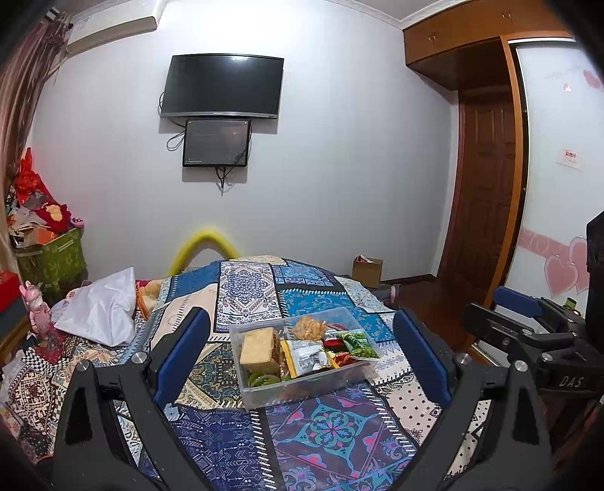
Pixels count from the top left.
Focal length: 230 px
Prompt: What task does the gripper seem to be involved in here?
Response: It seems to be putting food items into, or taking them out of, a clear plastic container.

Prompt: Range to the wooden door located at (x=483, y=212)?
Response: roughly 1.54 m

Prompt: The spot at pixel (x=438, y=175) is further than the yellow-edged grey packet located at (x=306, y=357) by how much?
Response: roughly 1.52 m

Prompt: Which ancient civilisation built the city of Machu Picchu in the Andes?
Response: The Inca civilisation built Machu Picchu.

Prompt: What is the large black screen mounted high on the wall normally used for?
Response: It is normally used for watching television programmes and videos.

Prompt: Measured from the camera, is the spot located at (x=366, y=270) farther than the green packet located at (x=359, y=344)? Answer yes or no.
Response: yes

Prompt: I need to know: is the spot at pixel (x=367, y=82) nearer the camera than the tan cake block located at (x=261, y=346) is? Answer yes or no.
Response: no

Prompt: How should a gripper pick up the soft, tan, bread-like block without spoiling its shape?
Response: Grip it gently by its sides with light, even pressure so it isn't squashed.

